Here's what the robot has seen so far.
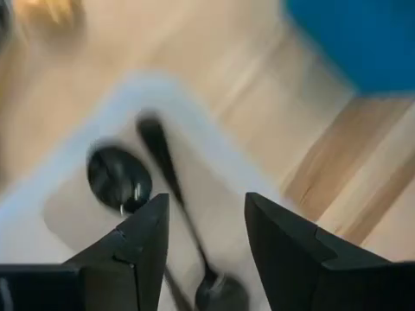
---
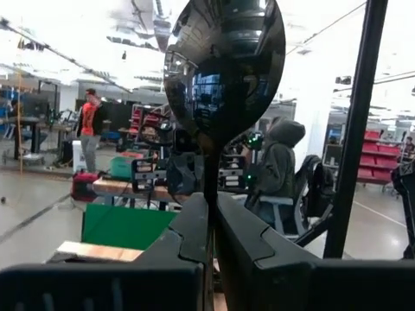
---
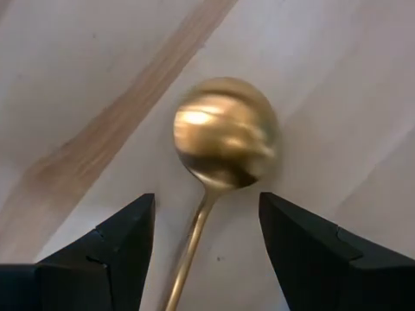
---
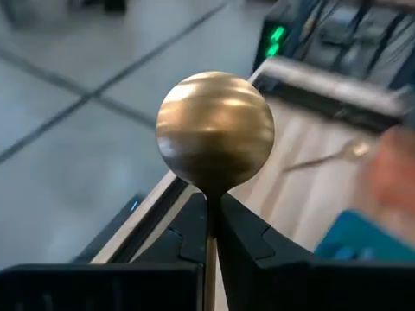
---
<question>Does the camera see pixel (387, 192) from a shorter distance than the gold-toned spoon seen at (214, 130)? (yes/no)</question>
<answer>no</answer>
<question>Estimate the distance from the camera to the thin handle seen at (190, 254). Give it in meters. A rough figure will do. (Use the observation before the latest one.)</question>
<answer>0.12</answer>
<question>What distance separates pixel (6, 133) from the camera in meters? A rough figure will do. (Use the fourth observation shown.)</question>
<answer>1.72</answer>
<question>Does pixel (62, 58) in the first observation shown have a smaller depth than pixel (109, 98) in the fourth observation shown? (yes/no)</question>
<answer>yes</answer>
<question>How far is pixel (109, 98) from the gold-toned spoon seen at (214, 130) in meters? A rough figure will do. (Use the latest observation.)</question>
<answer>2.15</answer>
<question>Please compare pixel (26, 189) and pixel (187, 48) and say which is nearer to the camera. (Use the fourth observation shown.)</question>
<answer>pixel (26, 189)</answer>
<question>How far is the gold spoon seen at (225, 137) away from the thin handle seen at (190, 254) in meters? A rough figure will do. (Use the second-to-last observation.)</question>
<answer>0.05</answer>
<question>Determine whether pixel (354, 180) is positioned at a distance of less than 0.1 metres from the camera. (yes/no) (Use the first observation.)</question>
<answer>no</answer>
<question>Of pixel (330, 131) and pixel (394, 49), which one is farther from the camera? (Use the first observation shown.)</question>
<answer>pixel (330, 131)</answer>
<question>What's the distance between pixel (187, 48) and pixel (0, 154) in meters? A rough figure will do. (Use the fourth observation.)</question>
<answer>1.86</answer>
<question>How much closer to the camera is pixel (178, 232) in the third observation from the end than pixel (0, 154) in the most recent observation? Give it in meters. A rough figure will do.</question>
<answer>1.51</answer>
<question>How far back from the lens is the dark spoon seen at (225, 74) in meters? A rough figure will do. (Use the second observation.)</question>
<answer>0.09</answer>
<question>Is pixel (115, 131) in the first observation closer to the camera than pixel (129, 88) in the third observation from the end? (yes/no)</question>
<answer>yes</answer>
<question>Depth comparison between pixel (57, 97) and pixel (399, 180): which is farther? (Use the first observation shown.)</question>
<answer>pixel (399, 180)</answer>
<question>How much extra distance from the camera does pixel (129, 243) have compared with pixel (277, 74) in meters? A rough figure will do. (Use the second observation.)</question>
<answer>1.59</answer>
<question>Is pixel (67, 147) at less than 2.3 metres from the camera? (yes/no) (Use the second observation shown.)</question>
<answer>no</answer>
